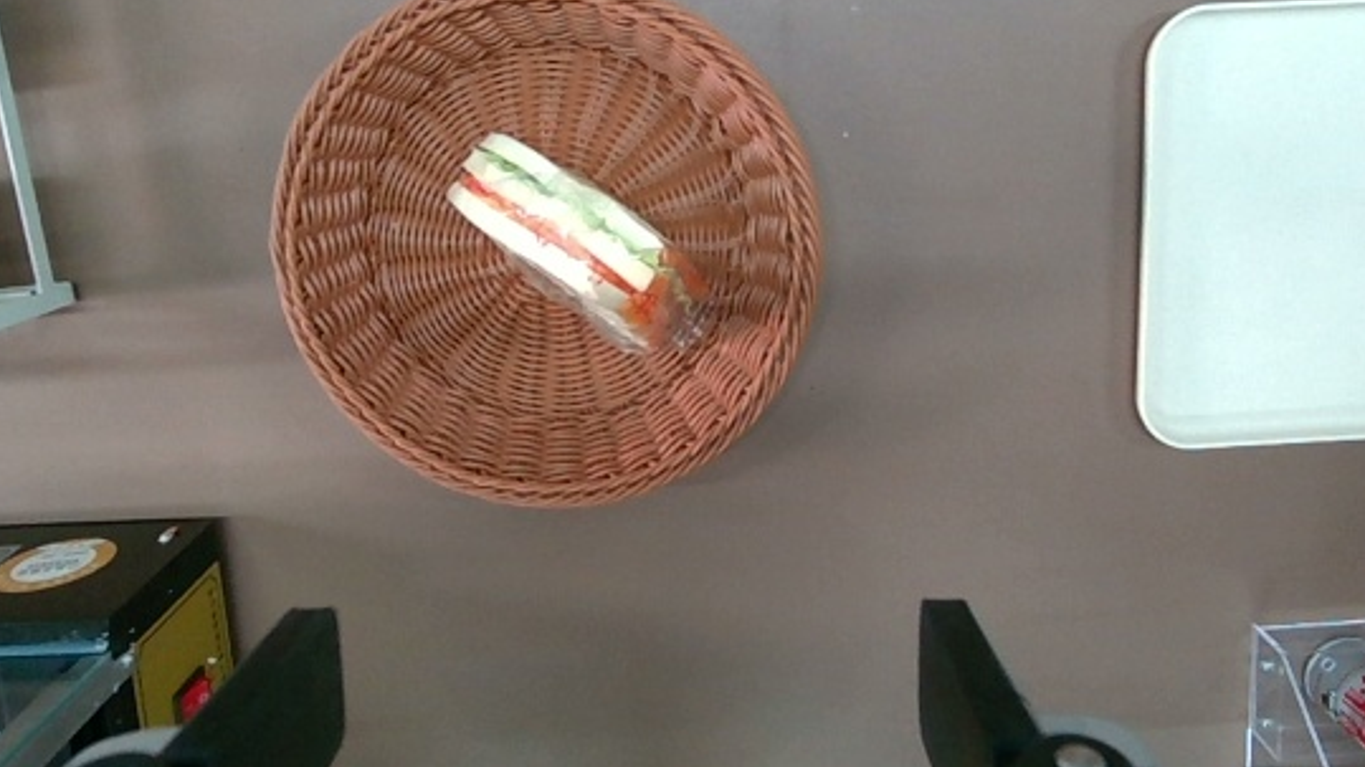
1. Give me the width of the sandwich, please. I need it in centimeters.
5.5
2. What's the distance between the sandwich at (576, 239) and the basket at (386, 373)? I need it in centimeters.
16.6
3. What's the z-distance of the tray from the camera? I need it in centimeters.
58.0
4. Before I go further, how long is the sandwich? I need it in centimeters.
16.8
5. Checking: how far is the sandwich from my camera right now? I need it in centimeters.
47.8
